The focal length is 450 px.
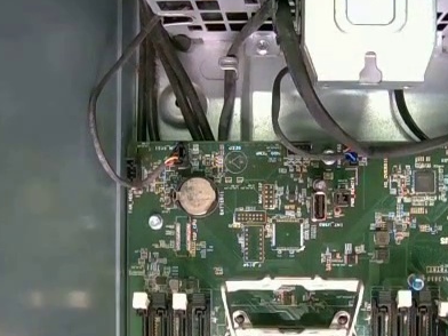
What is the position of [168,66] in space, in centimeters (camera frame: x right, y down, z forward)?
(-3.0, -5.6, 26.7)

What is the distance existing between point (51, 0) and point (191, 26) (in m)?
0.086

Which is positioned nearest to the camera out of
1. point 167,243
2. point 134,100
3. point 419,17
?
point 419,17

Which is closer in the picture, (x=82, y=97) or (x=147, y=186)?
(x=82, y=97)

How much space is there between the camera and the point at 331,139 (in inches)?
9.86

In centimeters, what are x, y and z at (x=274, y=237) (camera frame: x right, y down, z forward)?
(2.8, 3.8, 24.3)

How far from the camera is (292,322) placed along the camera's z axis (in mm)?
237

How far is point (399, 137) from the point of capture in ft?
0.824

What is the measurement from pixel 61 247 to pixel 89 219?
29 mm

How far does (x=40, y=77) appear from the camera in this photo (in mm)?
179

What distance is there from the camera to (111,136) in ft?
0.800

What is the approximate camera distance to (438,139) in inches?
8.99

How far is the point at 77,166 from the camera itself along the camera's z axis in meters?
0.206

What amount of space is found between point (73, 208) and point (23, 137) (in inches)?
1.81

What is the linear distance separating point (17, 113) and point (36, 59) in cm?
2.5

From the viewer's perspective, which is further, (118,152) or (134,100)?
(134,100)

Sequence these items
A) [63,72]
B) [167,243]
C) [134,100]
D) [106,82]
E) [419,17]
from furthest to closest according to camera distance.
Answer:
[134,100]
[167,243]
[106,82]
[63,72]
[419,17]

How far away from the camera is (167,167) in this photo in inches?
10.04

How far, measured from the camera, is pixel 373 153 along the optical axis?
22.5cm

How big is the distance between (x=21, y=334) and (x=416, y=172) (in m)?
0.198

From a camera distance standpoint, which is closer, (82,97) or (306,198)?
(82,97)

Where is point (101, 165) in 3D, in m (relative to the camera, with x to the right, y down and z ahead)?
(-0.059, -0.001, 0.231)

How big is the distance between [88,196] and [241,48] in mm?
121
